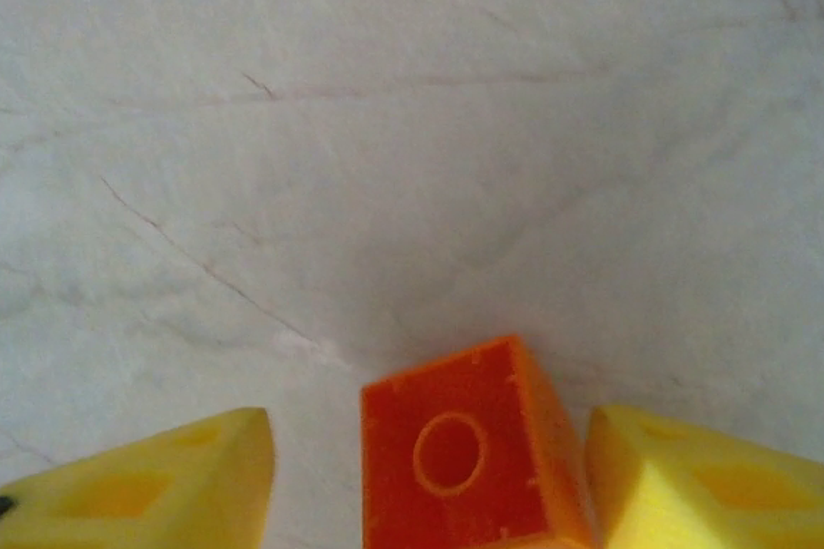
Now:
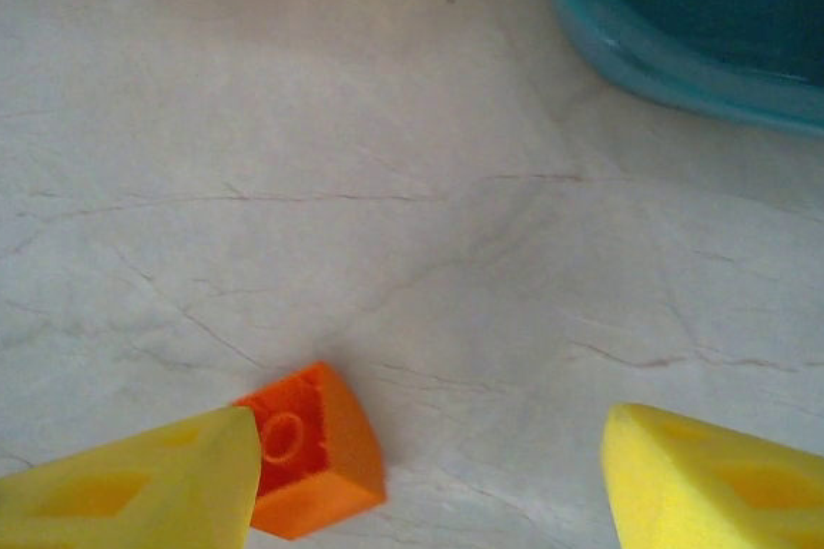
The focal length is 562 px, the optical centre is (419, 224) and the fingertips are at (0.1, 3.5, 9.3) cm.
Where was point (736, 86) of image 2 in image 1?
out of view
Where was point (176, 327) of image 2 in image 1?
[199, 290]
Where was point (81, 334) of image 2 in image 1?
[82, 302]
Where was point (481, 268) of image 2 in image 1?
[671, 189]
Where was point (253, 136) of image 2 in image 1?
out of view
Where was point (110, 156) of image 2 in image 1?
[79, 46]
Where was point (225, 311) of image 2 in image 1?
[264, 267]
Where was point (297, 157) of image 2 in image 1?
[349, 22]
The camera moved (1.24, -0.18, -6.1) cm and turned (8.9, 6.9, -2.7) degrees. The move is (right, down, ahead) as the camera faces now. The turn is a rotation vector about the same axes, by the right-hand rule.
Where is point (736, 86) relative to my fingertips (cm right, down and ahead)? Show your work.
In image 1: out of view, so can't triangulate
Depth by eye ≈ 8.2 cm
Right of the camera = (x - centre x) · depth / focal length = (736 - 419) · 8.2 / 562 = 4.6 cm
Down from the camera = (y - centre y) · depth / focal length = (86 - 224) · 8.2 / 562 = -2.0 cm
Offset = (right, down, depth) - fingertips = (4.6, -2.0, 8.2) - (0.1, 3.5, 9.3) = (4.5, -5.5, -1.1) cm
Would closing now pinch that exact spot? no
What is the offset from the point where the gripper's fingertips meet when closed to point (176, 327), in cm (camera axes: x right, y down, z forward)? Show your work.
In image 1: (199, 290)
Lens distortion: small
Corrected for the turn = (199, 290) rotated by (-8.9, -6.9, 2.7) degrees = (103, 374)
Shift in x = 103 - 176 = -73 px
Pixels from centre = 103 - 419 = -316 px
Depth = (focal length · move right - pixels from centre · move ahead) / shift = (562 · 1.24 - (-316) · (-6.1)) / (-73) = (696.88 - 1927.6) / (-73) = -1230.72 / (-73) = 16.9 cm
Right of the camera = (x - centre x) · depth / focal length = (176 - 419) · 16.9 / 562 = -7.3 cm
Down from the camera = (y - centre y) · depth / focal length = (327 - 224) · 16.9 / 562 = 3.1 cm
Offset = (right, down, depth) - fingertips = (-7.3, 3.1, 16.9) - (0.1, 3.5, 9.3) = (-7.4, -0.4, 7.6) cm
Would closing now pinch that exact spot? no
